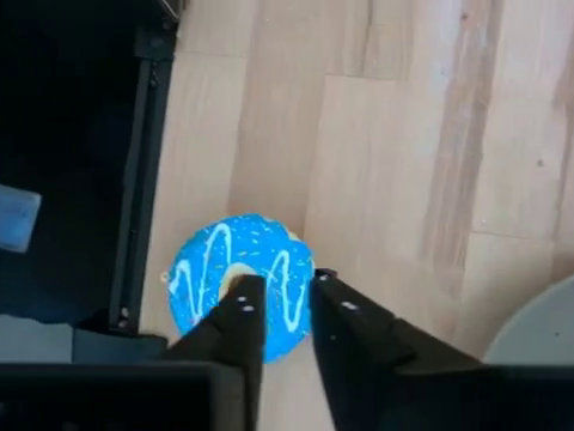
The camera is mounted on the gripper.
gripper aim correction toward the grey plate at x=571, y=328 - Right: 0.16 m, then down: 0.07 m.
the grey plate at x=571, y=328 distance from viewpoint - 0.20 m.
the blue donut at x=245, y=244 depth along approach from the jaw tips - 0.09 m.
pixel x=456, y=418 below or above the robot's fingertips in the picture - Below.
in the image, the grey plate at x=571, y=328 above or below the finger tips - Below.
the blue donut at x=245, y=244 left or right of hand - Left.
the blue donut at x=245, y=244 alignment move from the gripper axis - Left: 0.01 m, then down: 0.03 m.
